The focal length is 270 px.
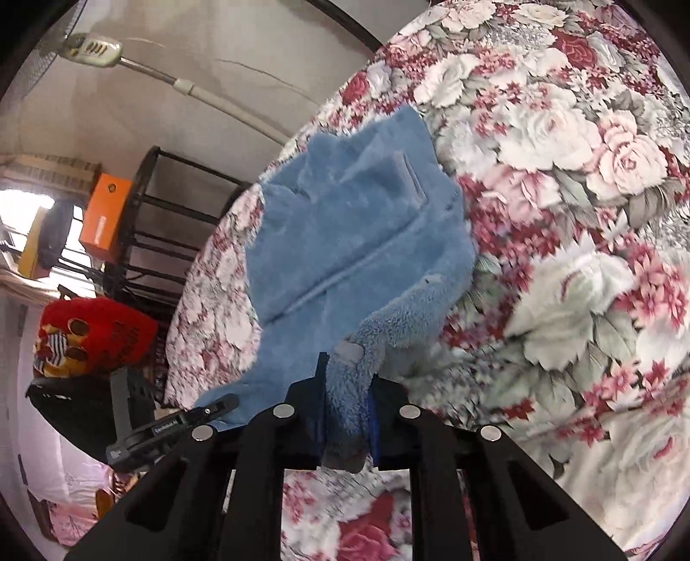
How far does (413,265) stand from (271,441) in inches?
8.39

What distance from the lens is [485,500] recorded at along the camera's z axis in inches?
1.90

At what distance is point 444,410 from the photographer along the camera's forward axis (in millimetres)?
184

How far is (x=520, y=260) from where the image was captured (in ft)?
0.56

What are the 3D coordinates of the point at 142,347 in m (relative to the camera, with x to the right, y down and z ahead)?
(-0.875, 0.237, 0.897)

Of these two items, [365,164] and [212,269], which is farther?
[212,269]

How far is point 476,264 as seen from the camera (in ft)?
0.68

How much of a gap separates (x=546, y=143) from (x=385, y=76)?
10.53 inches

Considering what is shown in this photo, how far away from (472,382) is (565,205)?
0.511 ft

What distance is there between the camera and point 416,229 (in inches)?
9.64

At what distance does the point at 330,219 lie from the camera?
0.33 metres

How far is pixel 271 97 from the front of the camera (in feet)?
2.38

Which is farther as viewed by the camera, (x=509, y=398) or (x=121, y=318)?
(x=121, y=318)

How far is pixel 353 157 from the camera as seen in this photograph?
340mm

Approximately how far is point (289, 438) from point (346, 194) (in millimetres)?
293

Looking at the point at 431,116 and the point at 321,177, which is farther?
the point at 321,177

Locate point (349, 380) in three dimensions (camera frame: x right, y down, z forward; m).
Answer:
(0.001, 0.034, 0.101)

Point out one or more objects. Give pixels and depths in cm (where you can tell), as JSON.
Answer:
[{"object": "orange box", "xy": [105, 212]}, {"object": "floral bedspread", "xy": [560, 215], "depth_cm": 14.3}, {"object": "blue garment", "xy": [345, 233], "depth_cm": 31.1}, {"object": "red toy", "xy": [95, 337]}, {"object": "black metal rack", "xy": [172, 225], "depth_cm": 114.4}, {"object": "fan", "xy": [92, 47]}]
